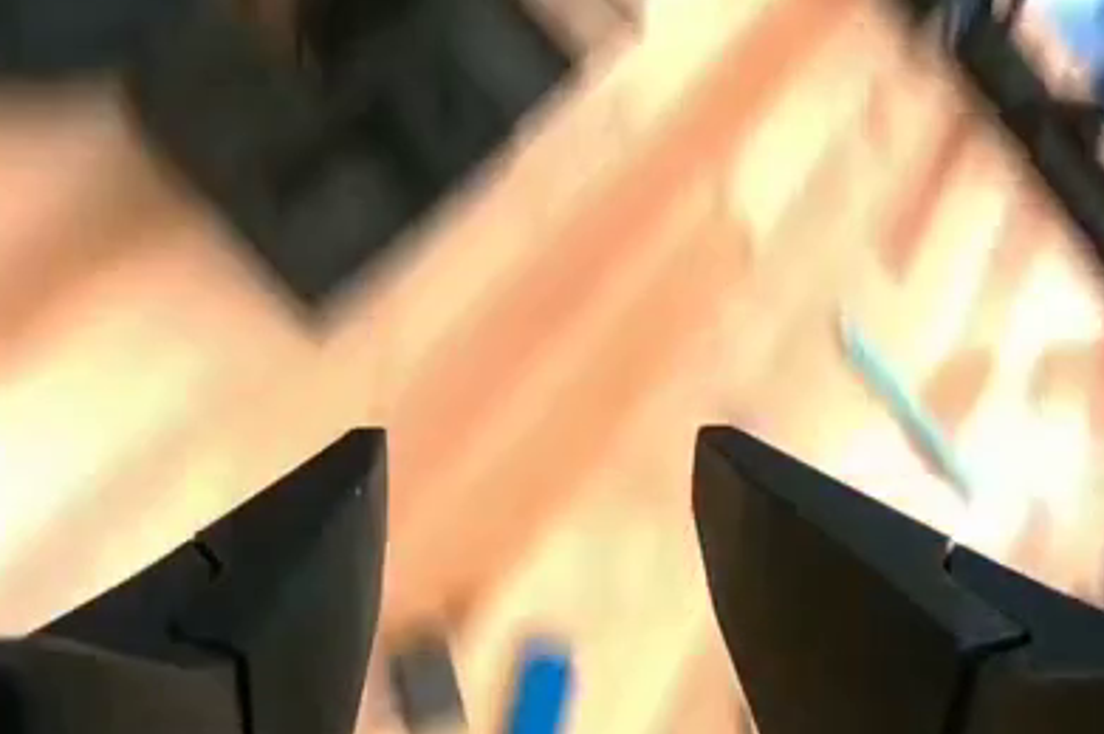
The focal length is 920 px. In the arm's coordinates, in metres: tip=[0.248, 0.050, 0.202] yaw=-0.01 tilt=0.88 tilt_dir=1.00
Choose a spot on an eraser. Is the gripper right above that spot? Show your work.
Eraser: pixel (537, 707)
Where the gripper would land: (120, 584)
Gap right in the image ≈ 0.152 m
Gap up in the image ≈ -0.038 m
Image right, in the arm's axes = (cos(yaw), sin(yaw)) = (cos(-0.01), sin(-0.01)) = (1.000, -0.010)
Image up, in the arm's axes = (-sin(yaw), cos(yaw)) = (0.010, 1.000)
Move = gap right × image right + gap up × image up = 0.152 × (1.000, -0.010) + (-0.038) × (0.010, 1.000) = (0.152, -0.040) m
Target = tip + move = (0.248, 0.050) + (0.152, -0.040) = (0.400, 0.010) m
Distance to move = √(0.152² + (-0.040)²) = 0.157 m
Lined up (within 0.02 m)? 0.157 ≥ 0.02, so no
